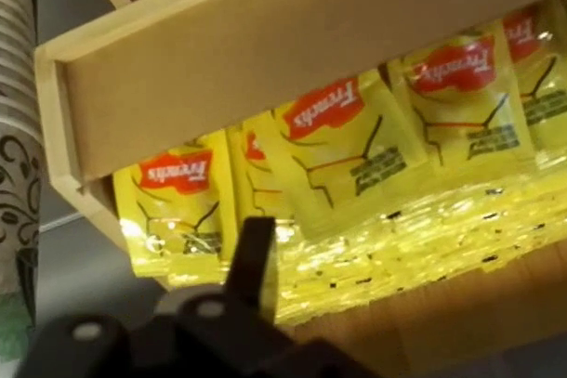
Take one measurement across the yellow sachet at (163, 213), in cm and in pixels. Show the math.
Physical span ≈ 3.9 cm
Edges: (119, 219), (235, 204)
Span in the image = √((235 − 119)² + (219 − 204)²) = 117 px
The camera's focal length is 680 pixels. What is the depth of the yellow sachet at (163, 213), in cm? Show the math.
Distance from the camera = focal length × physical span / span in the image = 680 × 3.9 / 117 = 22.7 cm
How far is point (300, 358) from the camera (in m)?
0.096
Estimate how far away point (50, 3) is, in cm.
50.5
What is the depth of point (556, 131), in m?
0.202
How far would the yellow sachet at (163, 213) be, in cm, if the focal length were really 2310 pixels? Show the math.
Distance from the camera = focal length × physical span / span in the image = 2310 × 3.9 / 117 = 77.0 cm
